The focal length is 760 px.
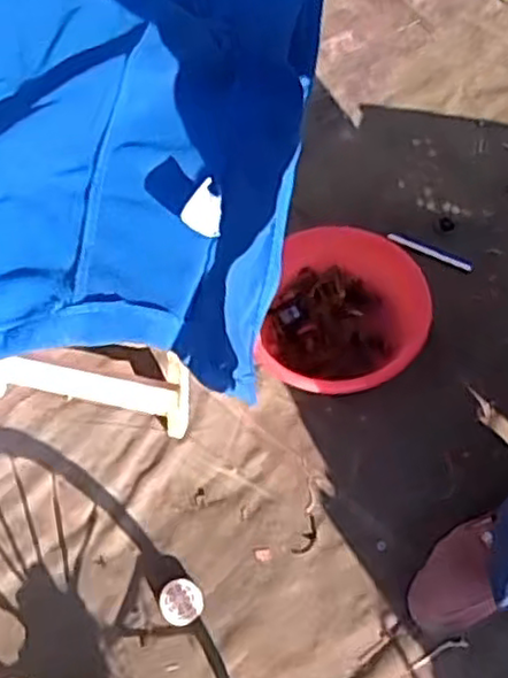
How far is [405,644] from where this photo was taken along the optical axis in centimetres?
93.3

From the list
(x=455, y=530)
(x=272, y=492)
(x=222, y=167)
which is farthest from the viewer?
(x=272, y=492)

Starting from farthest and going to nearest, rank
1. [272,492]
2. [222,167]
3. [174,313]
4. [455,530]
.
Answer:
[272,492] → [455,530] → [222,167] → [174,313]

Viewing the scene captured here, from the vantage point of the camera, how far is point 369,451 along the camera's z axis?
105.7 centimetres

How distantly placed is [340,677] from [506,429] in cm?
39.0

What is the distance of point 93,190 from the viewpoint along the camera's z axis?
639 millimetres

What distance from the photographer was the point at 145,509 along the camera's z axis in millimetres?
1023

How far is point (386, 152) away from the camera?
1273 mm

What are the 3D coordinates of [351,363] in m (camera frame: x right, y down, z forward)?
(0.140, 0.035, 1.106)

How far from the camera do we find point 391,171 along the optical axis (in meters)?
1.25

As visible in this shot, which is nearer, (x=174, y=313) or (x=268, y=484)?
(x=174, y=313)

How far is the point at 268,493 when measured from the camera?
1.03 metres

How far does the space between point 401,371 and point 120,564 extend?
46.9 cm

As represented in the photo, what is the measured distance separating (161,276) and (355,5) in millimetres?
1070

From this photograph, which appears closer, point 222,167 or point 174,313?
point 174,313

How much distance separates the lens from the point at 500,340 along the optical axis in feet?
3.63

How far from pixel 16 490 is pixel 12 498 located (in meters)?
0.01

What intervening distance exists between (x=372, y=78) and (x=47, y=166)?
2.887 ft

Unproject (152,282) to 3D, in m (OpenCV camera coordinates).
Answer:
(-0.081, -0.046, 0.603)

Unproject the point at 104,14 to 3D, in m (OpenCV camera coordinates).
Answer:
(-0.149, -0.322, 0.739)

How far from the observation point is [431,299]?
1142 millimetres

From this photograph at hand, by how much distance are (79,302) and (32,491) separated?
0.54 meters

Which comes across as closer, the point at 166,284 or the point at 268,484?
the point at 166,284
